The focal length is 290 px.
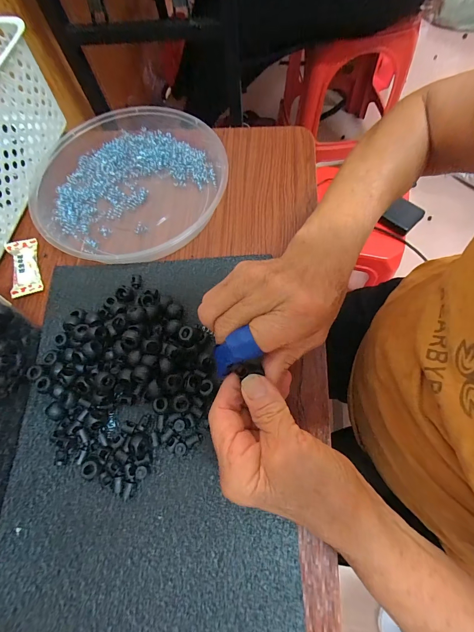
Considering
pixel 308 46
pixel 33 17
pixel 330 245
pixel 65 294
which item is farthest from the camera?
pixel 308 46

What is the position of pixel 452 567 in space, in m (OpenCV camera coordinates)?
(0.138, 0.161, 0.187)

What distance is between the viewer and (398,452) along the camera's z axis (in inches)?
11.23

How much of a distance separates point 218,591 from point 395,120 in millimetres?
419

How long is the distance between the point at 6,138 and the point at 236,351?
1.257 feet

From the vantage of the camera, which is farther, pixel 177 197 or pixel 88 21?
pixel 88 21

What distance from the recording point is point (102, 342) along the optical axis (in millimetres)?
287

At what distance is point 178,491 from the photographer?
0.247 meters

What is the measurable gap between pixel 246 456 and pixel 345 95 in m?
1.398

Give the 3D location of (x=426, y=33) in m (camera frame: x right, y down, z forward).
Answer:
(0.803, -1.199, 1.237)

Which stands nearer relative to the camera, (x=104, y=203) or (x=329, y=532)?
(x=329, y=532)

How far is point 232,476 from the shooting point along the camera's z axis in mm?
164

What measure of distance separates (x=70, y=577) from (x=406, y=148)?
44.8cm

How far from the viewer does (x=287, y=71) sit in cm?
97.7

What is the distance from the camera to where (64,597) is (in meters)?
0.224

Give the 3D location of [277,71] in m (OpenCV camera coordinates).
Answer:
(0.134, -0.816, 0.975)

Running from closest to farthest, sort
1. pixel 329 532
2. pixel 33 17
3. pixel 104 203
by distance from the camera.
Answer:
pixel 329 532
pixel 104 203
pixel 33 17

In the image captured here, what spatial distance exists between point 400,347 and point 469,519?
14.7 centimetres

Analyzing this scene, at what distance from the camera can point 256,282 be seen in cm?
18.9

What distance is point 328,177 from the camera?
0.689m

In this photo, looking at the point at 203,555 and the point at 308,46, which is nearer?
the point at 203,555

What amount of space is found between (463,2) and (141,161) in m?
1.801

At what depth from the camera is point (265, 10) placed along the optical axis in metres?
0.653
